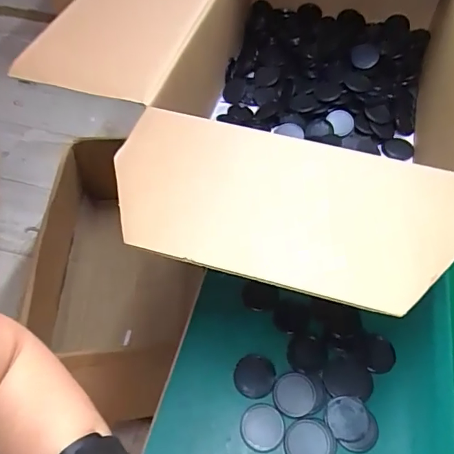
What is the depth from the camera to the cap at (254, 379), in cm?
56.3
